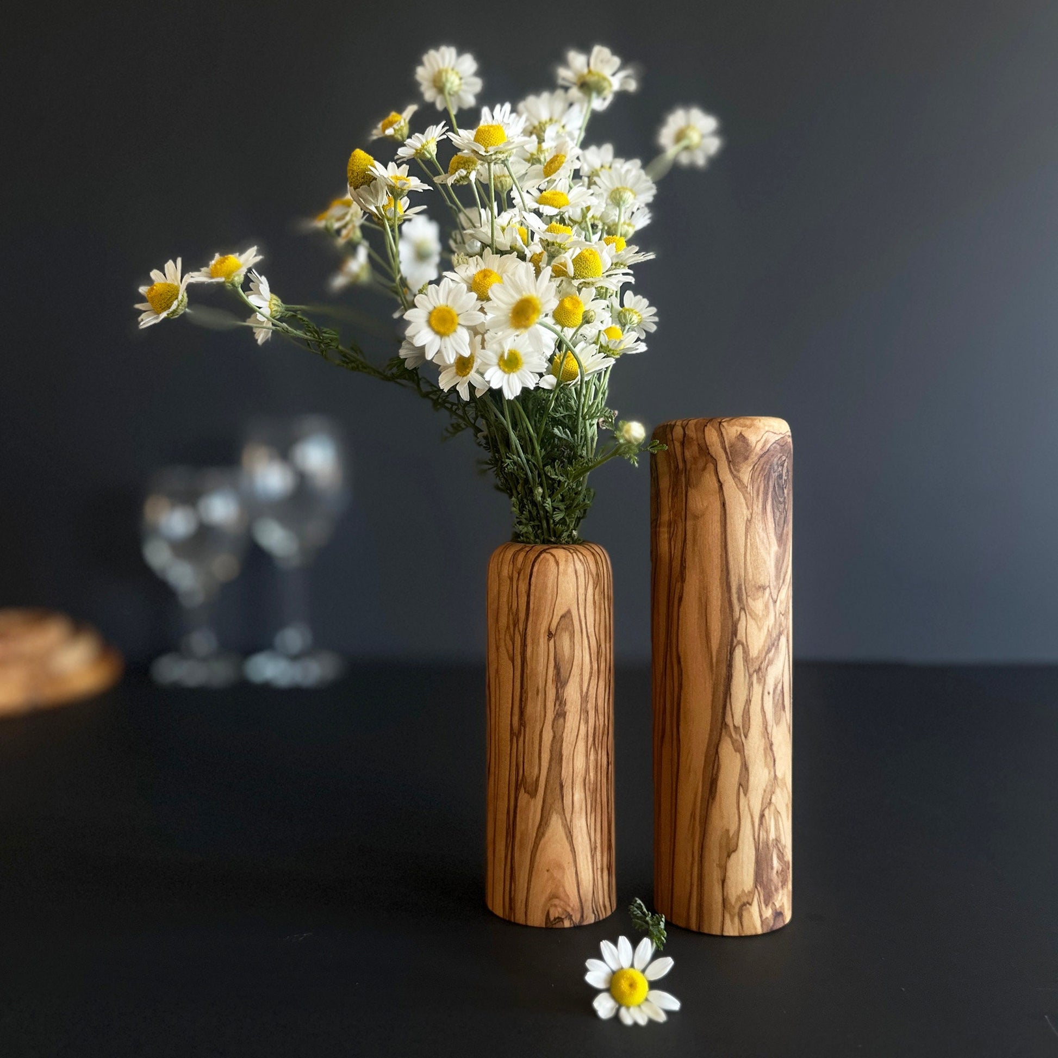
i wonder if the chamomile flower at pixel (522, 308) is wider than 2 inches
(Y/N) N.
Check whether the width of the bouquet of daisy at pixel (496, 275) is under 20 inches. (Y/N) Y.
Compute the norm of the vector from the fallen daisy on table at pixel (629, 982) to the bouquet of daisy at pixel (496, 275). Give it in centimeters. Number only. 25.9
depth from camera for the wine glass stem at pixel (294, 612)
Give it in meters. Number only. 1.090
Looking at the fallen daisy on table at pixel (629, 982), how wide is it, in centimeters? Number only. 3.5
